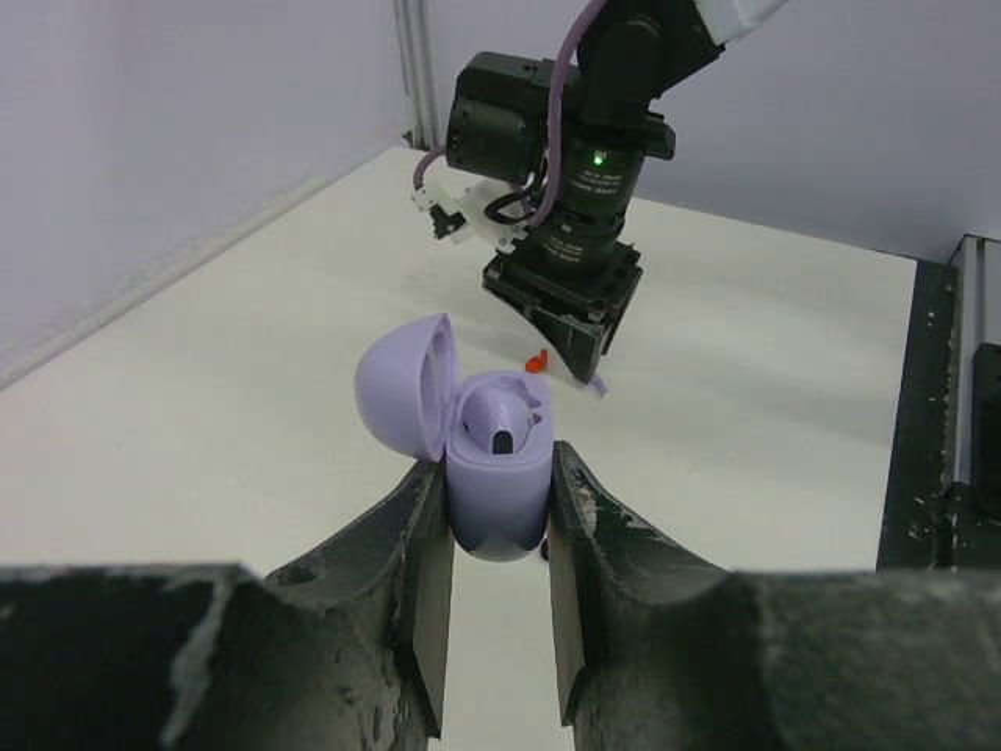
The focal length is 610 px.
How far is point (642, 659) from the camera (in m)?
0.051
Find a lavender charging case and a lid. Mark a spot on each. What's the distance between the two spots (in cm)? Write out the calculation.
Lavender charging case: pixel (488, 423), depth ≈ 11.2 cm
Lid: pixel (409, 371), depth ≈ 11.4 cm
Offset across the image ≈ 1.8 cm
Depth offset = 11.4 - 11.2 = 0.2 cm
Total distance = sqrt(offset across the image^2 + depth offset^2) = sqrt(1.8^2 + 0.2^2) = 1.8 cm
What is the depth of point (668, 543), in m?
0.088
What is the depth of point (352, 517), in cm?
43.5
